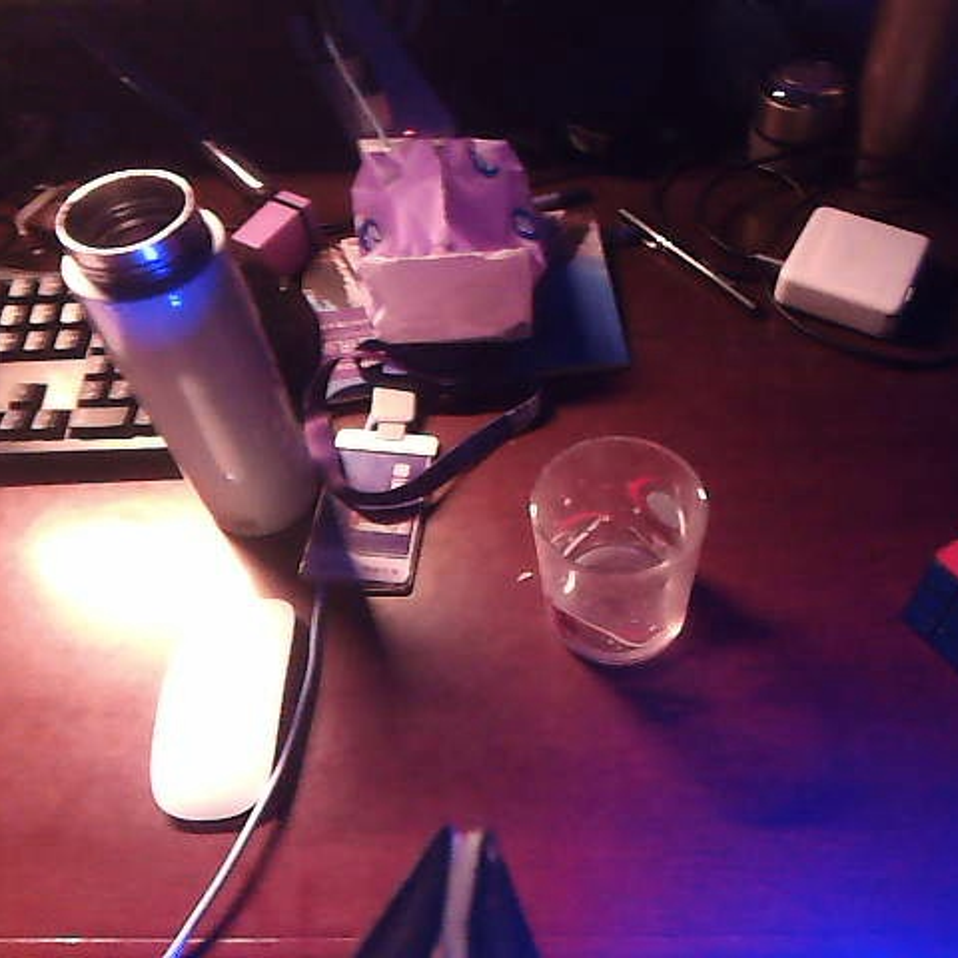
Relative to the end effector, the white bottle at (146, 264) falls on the left.
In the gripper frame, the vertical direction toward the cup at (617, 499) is down.
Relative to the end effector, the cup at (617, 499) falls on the right.
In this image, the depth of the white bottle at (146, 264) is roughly 37 cm.
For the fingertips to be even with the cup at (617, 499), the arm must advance 33 cm.
